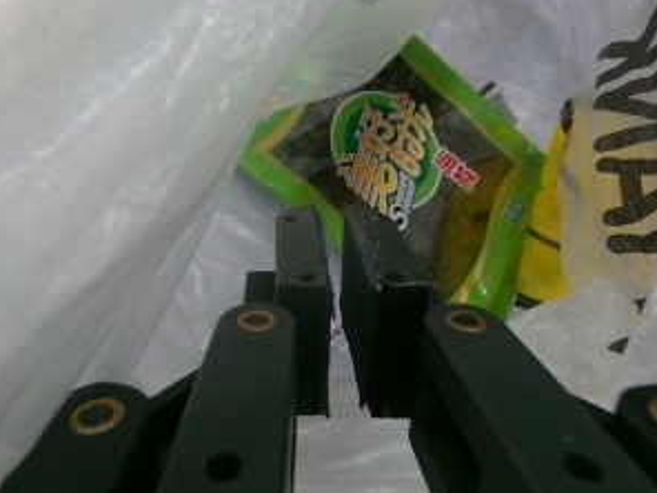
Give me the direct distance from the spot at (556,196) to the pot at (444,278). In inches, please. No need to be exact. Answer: I can't see the pot here.
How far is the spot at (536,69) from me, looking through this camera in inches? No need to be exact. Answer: 11in
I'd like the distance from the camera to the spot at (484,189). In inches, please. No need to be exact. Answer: 8in
